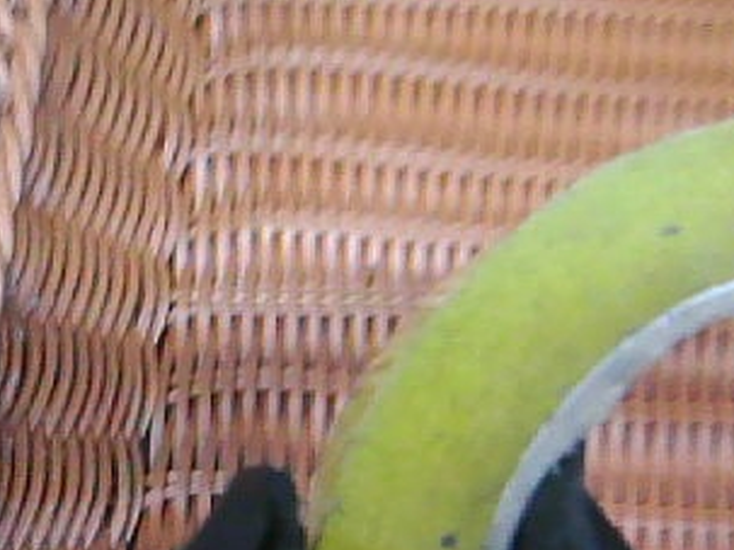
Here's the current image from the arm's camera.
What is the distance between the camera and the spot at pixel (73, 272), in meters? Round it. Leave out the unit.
0.25
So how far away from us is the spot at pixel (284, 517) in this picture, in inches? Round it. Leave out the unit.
4
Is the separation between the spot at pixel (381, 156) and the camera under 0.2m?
no
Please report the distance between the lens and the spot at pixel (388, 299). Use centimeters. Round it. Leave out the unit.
28
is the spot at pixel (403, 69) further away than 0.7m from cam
no
